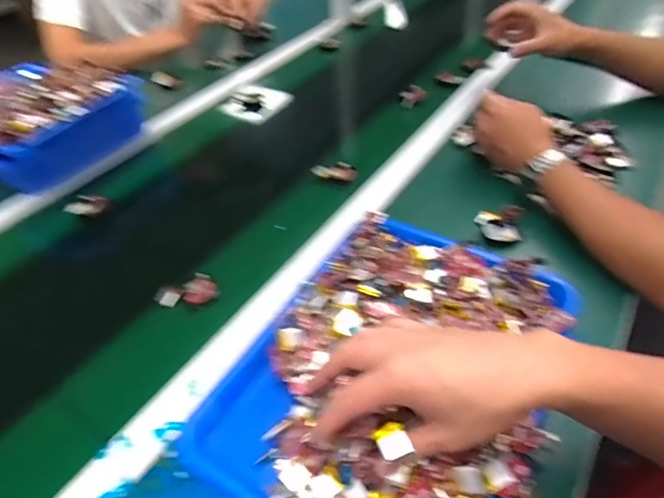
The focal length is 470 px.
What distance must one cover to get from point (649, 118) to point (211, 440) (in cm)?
81.9

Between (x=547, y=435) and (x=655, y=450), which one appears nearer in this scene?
(x=655, y=450)

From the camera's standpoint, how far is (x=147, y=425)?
0.41 meters

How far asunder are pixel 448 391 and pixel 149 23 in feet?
3.72

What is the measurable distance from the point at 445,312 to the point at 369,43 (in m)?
1.00

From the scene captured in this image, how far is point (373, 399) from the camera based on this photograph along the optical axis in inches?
11.95

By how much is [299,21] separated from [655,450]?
2.15m

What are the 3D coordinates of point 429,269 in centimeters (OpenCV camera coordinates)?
(10.2, 2.2, 48.7)

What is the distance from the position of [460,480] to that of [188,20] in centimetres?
98.5

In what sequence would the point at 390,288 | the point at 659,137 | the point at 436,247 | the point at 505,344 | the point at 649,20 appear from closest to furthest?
the point at 505,344 → the point at 390,288 → the point at 436,247 → the point at 659,137 → the point at 649,20

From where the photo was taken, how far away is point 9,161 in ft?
2.06

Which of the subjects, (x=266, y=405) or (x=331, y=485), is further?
(x=266, y=405)

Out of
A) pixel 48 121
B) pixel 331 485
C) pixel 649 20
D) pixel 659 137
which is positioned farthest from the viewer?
pixel 649 20

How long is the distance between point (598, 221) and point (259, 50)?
2.855 feet

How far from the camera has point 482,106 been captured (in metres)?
0.62

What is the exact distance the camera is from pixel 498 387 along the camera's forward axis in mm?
280

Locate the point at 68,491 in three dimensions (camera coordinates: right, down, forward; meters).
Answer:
(-0.211, 0.195, 0.374)

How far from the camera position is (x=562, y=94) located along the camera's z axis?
913mm

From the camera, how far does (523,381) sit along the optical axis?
0.28m

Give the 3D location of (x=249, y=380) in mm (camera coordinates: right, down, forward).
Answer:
(-73, 117, 415)

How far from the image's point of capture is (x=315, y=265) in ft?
1.69

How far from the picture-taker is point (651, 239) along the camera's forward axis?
453mm

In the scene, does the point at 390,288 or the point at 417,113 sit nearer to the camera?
the point at 390,288
